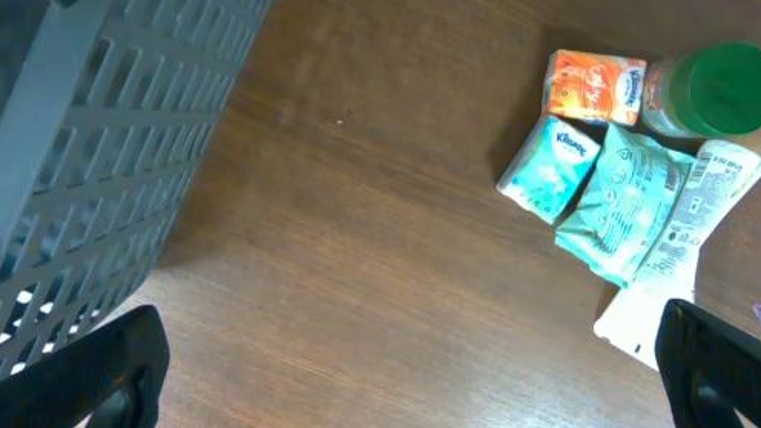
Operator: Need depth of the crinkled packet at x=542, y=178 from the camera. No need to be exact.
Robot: 39 cm, roughly.
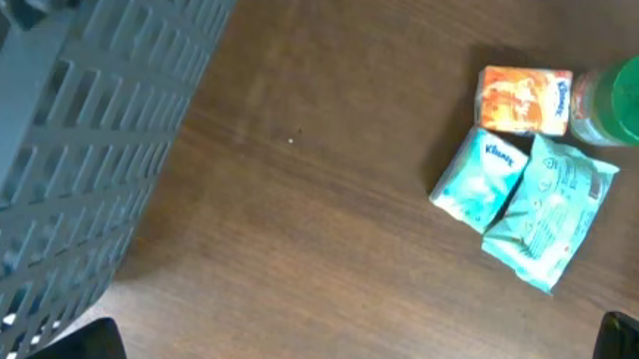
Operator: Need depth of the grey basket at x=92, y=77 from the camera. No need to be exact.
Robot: 21 cm, roughly.
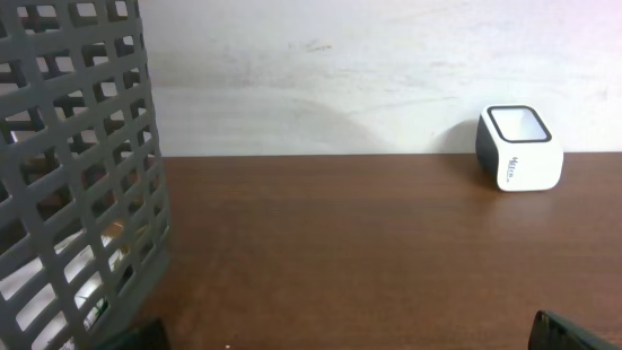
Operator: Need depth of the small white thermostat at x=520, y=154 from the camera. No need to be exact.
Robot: 48 cm, roughly.
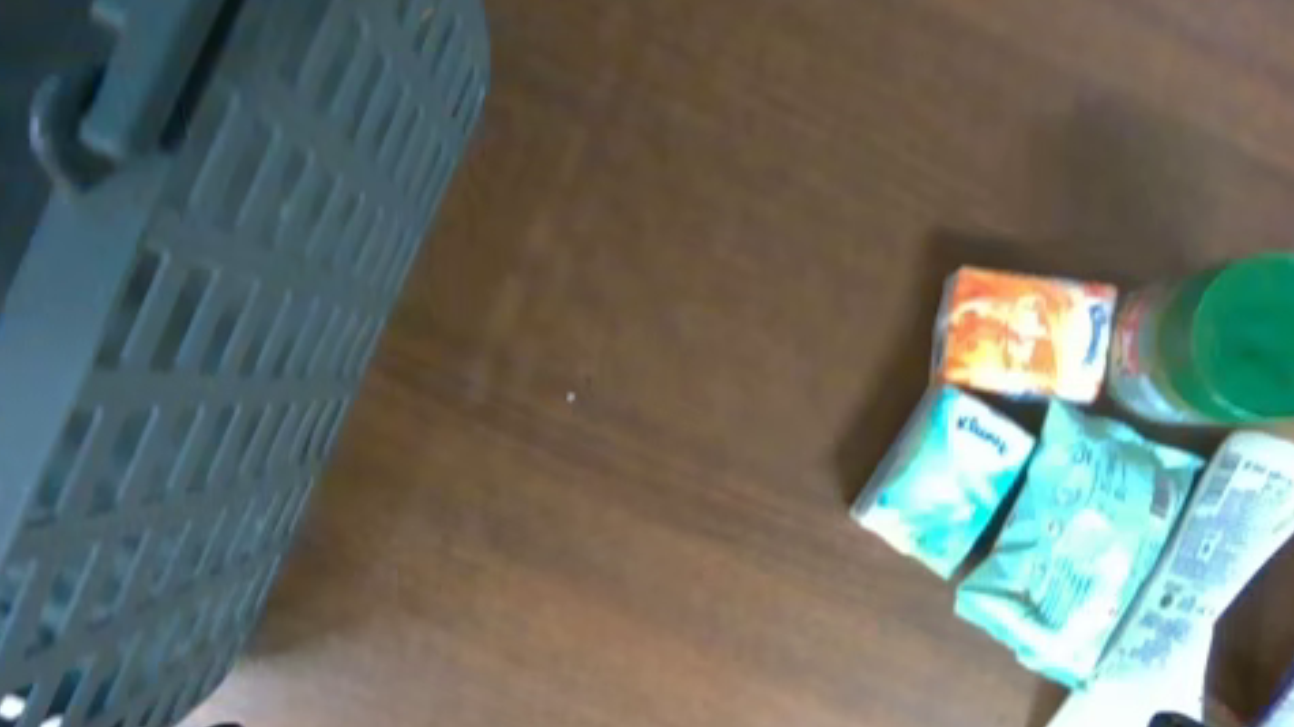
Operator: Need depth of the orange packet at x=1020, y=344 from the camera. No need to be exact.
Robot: 40 cm, roughly.
